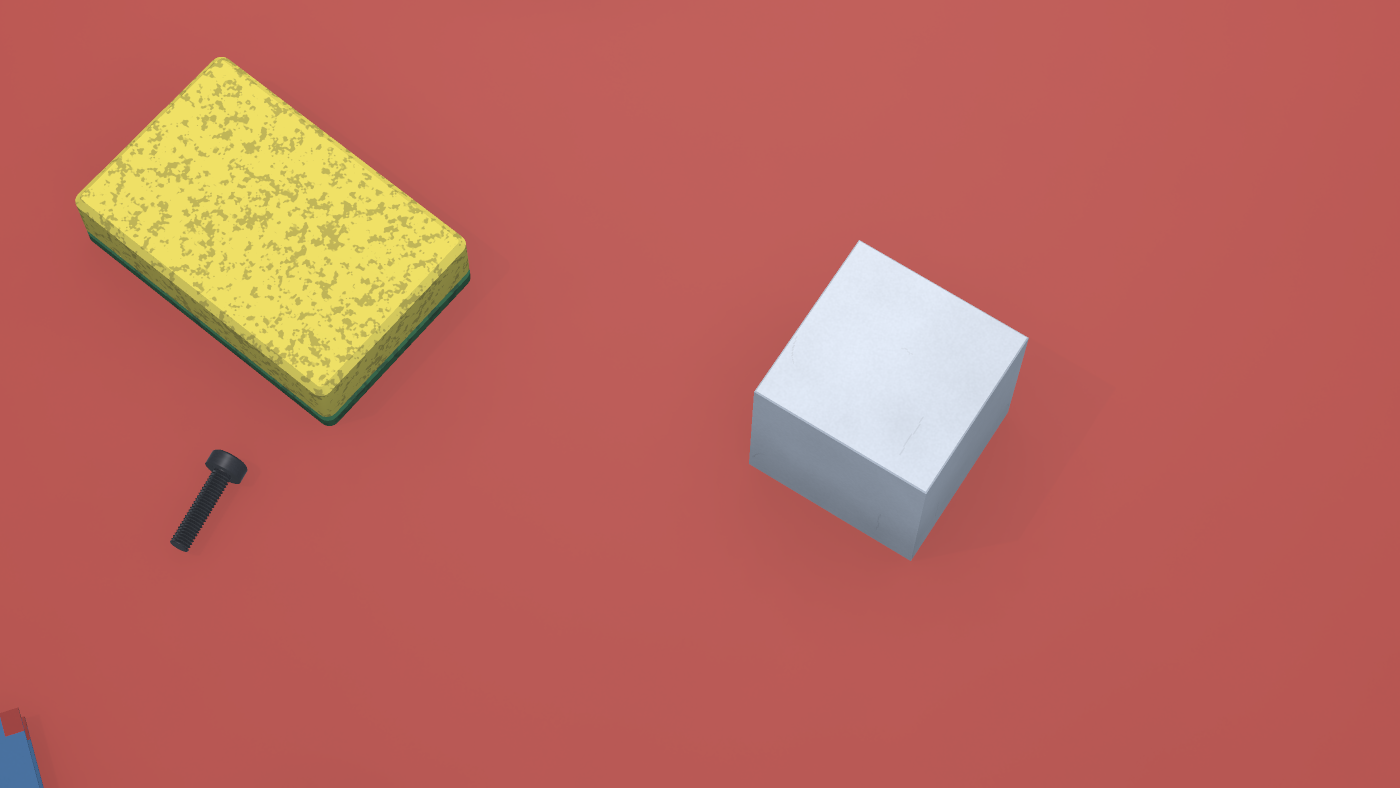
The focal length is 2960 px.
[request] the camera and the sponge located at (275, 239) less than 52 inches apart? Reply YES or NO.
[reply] YES
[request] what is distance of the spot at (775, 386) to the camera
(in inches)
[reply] 31.5
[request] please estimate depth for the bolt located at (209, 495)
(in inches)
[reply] 32.9
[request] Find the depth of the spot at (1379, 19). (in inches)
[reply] 35.8
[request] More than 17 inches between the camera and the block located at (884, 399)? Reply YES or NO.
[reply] YES
